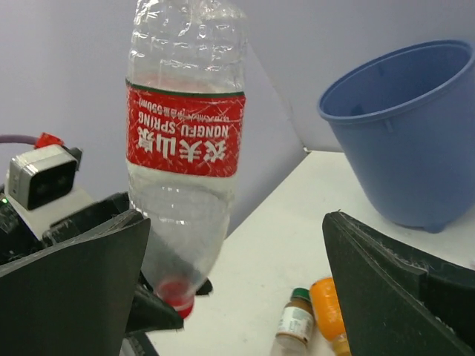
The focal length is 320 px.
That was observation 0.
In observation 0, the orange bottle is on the right.
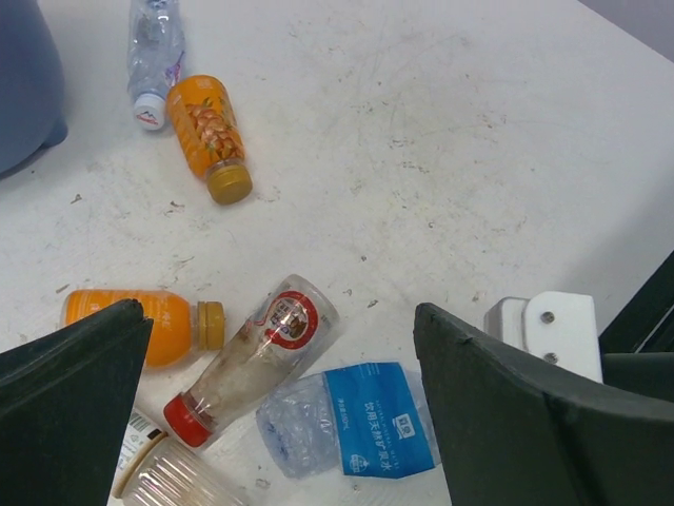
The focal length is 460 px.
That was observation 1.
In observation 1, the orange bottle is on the left.
